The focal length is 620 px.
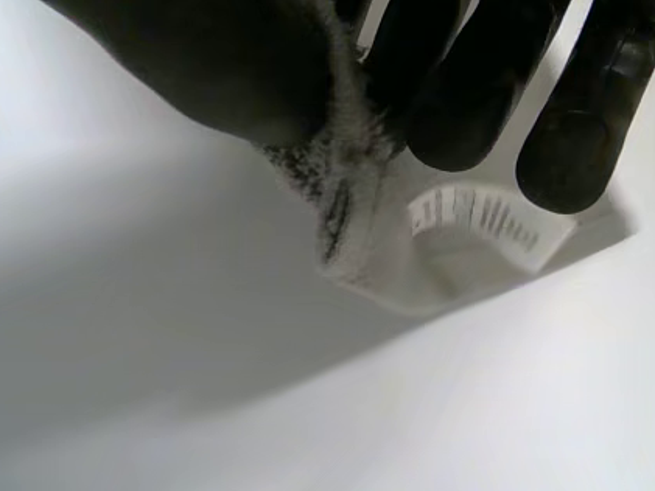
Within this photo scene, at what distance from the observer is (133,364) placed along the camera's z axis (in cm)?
20.0

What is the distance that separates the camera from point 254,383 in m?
0.221

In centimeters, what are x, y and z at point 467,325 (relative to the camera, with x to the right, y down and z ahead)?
(6.6, 3.8, 28.9)

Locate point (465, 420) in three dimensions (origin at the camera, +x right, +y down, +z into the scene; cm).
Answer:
(6.1, 7.7, 27.1)

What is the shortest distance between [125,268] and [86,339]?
0.026 metres

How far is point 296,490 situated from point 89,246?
0.108 m

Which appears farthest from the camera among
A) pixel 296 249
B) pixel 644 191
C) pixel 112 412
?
pixel 644 191

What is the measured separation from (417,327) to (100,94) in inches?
6.27

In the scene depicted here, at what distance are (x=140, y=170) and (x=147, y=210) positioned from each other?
0.050ft

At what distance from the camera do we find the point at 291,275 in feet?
0.803

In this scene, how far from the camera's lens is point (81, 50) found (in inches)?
8.86

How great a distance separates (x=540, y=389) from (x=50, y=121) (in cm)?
25.0

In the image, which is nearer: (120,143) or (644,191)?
(120,143)

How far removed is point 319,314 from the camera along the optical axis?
0.246m

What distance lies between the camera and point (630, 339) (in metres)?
0.372

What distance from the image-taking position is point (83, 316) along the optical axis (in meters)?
0.196

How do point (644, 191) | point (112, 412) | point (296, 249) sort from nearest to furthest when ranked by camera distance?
point (112, 412) < point (296, 249) < point (644, 191)

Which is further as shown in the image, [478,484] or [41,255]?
[478,484]

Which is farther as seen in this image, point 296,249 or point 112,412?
point 296,249

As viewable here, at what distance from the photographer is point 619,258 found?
1.309 feet

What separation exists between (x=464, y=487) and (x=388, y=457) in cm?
4.2

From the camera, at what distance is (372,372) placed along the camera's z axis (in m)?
0.251

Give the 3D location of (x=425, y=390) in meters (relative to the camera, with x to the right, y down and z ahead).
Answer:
(0.042, 0.062, 0.263)
